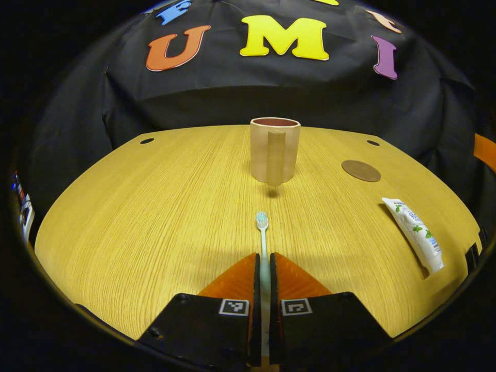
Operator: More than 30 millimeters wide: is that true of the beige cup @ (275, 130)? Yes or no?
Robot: Yes.
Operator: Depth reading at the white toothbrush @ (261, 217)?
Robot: Approximately 185 millimeters.
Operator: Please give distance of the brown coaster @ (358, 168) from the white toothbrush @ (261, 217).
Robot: Approximately 251 millimeters.
